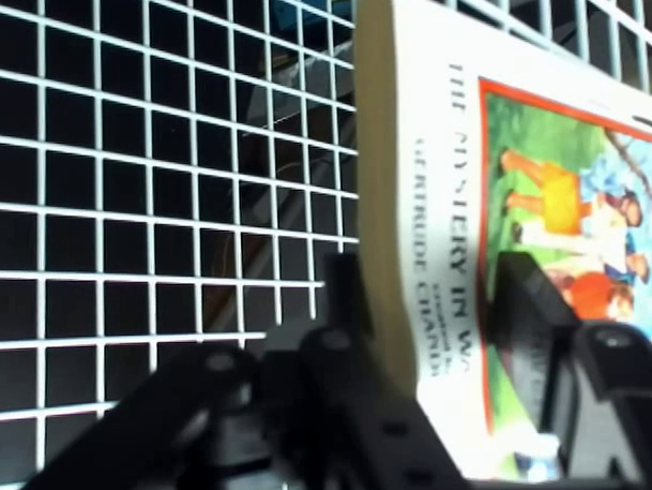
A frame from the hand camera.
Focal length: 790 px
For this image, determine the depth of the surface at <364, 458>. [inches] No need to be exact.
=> 4 in
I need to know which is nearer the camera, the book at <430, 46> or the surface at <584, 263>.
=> the book at <430, 46>
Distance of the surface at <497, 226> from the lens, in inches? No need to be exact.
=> 7 in
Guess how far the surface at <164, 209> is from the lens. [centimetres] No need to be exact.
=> 60 cm
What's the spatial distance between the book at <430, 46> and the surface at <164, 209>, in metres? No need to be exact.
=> 0.46 m
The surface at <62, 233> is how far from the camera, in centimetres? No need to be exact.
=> 53 cm
